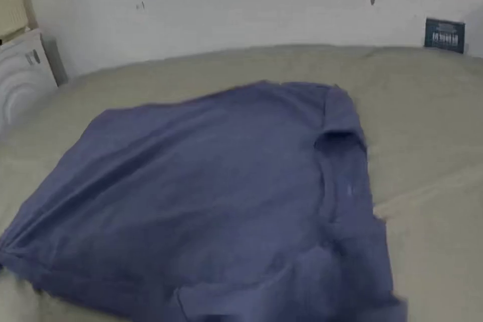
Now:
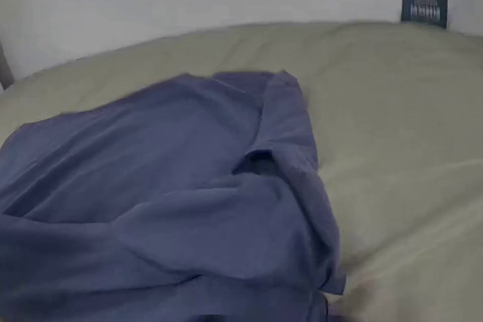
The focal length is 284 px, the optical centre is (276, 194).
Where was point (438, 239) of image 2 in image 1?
[448, 188]
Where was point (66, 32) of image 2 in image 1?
[123, 38]
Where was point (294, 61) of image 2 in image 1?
[341, 77]
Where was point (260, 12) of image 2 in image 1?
[303, 34]
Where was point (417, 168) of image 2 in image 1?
[434, 150]
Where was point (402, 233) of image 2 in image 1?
[425, 183]
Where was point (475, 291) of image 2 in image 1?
[473, 216]
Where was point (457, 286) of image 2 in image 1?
[461, 212]
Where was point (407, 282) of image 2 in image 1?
[430, 207]
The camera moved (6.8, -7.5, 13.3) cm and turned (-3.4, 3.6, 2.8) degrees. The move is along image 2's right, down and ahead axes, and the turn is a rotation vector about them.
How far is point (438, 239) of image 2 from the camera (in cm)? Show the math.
Same point in image 1: (448, 188)
Lens distortion: too large to triangulate
Estimated depth ≈ 20.8 cm
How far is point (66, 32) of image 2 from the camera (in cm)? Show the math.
Same point in image 1: (123, 38)
Lens distortion: too large to triangulate
Estimated depth ≈ 87.0 cm
